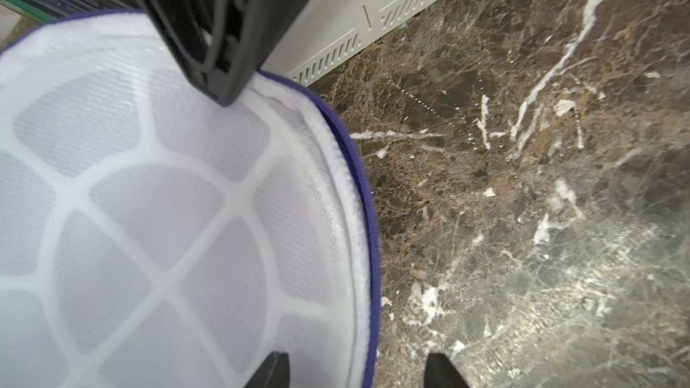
### I want to know the distance between the gripper fingertips and the laundry bag at (95,352).
0.107 meters

